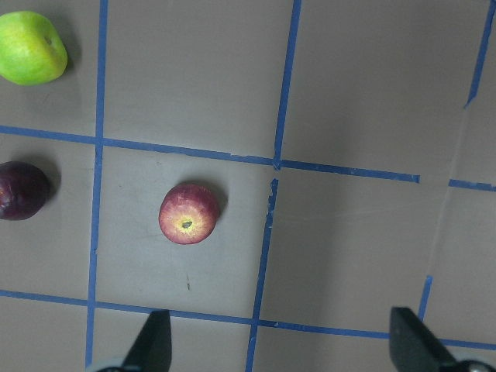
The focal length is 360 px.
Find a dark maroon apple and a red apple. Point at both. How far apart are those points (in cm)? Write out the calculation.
Dark maroon apple: at (25, 185), depth ≈ 43.8 cm
Red apple: at (188, 215), depth ≈ 43.5 cm
Difference across the image ≈ 20.4 cm
Depth difference = 43.8 - 43.5 = 0.3 cm
Straight-line distance = √(difference across the image² + depth difference²) = √(20.4² + 0.3²) = 20.4 cm
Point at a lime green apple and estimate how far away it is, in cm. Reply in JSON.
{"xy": [33, 54], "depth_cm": 39.6}
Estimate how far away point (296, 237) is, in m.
0.506
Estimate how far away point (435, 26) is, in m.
0.451
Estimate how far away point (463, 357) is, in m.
0.541
